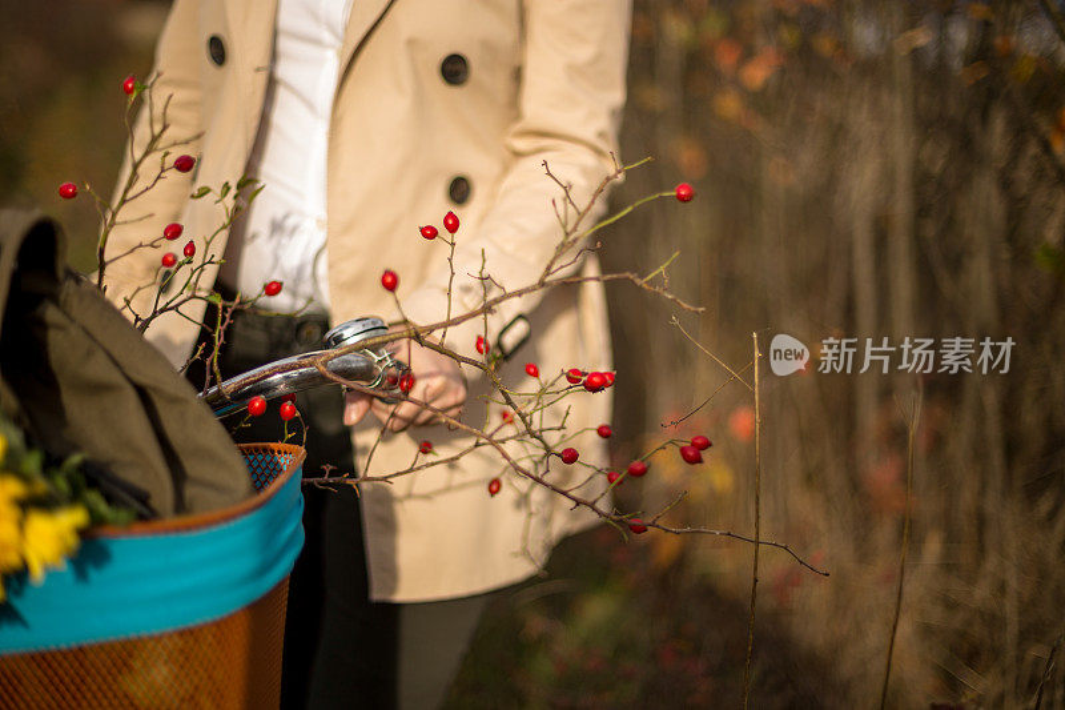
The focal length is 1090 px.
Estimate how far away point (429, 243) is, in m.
1.030
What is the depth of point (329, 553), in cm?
105.5
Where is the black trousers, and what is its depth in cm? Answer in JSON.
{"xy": [334, 558], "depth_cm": 105.7}
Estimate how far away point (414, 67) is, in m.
0.979
